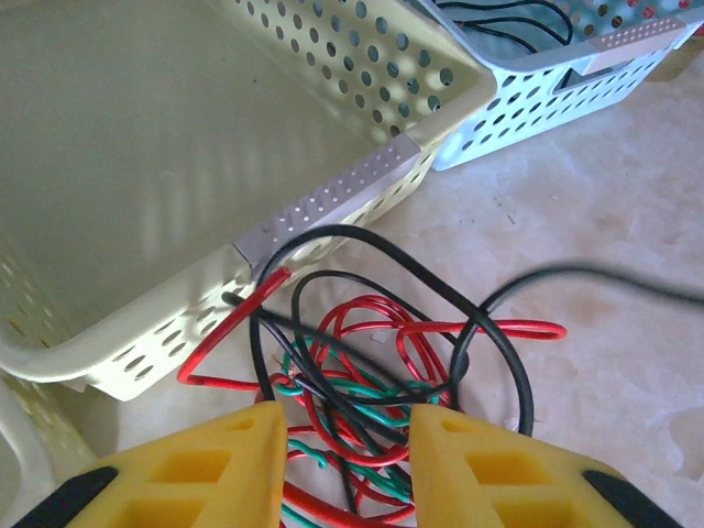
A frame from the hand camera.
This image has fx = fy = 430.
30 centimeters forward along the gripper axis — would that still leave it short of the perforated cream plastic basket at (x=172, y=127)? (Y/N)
N
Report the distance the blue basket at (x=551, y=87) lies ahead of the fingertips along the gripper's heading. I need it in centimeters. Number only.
19
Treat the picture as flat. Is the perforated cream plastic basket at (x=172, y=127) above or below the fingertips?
above
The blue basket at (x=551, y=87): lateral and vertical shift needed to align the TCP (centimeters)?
right: 11, up: 6
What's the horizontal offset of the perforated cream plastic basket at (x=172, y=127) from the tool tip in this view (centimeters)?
left: 10
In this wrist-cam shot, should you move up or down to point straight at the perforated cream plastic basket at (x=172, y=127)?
up
